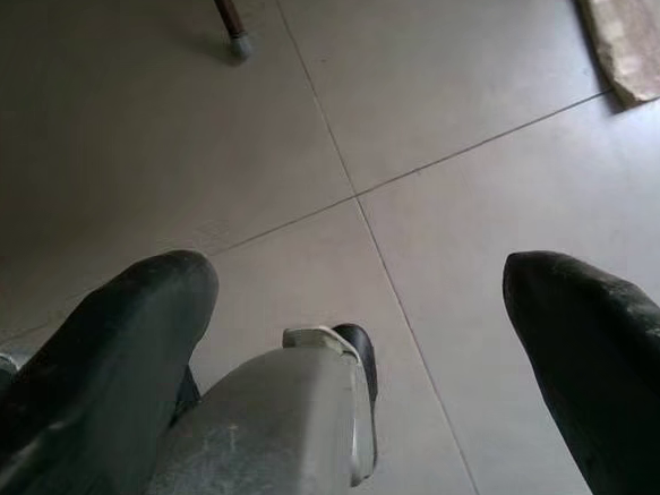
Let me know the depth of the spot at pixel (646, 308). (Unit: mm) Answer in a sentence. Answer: From the look of it, the spot at pixel (646, 308) is 66 mm from the camera.
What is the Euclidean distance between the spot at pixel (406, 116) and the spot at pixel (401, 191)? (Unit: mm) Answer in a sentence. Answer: The 3D distance between the spot at pixel (406, 116) and the spot at pixel (401, 191) comes to 104 mm.
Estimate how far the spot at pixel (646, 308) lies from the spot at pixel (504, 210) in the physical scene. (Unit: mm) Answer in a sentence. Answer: The segment joining the spot at pixel (504, 210) and the spot at pixel (646, 308) has a length of 580 mm.
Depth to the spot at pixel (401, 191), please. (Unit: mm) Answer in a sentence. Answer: In this image, the depth of the spot at pixel (401, 191) is roughly 622 mm.
